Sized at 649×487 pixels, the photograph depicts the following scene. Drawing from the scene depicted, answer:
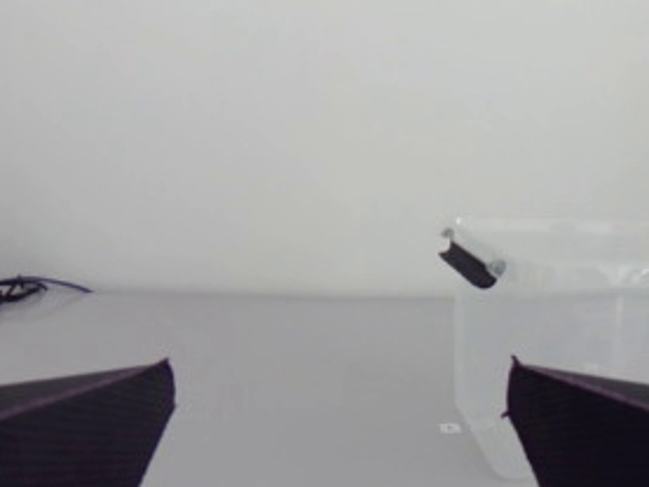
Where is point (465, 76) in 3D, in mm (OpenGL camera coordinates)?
(212, 253, -756)

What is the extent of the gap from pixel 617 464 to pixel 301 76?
2.438 feet

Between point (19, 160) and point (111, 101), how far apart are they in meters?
0.19

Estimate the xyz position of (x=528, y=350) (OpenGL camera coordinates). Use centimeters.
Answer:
(13.3, -7.0, -32.5)

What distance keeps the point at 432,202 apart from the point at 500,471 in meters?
0.49

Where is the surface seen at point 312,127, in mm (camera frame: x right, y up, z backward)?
(-18, 170, -764)

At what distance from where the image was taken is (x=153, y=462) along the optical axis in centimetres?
37.7

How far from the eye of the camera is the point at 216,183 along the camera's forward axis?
0.78m

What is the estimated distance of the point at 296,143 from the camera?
769mm

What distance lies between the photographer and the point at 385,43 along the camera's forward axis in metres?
0.74

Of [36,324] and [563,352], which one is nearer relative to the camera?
[563,352]

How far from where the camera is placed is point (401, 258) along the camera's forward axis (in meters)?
0.81

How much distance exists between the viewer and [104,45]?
0.72 metres

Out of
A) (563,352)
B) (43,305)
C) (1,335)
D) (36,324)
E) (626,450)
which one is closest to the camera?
(626,450)

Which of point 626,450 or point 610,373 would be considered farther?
point 610,373

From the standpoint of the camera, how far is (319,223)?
79.3 centimetres

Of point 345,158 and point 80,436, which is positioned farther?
point 345,158

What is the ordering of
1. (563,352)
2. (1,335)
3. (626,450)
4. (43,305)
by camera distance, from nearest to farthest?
(626,450) < (563,352) < (1,335) < (43,305)

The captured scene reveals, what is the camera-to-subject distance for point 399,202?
0.79 metres

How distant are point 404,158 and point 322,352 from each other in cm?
32.8

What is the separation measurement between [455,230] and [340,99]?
369 millimetres

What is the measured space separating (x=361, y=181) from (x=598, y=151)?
0.40 metres

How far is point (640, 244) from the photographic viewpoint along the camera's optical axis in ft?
1.60
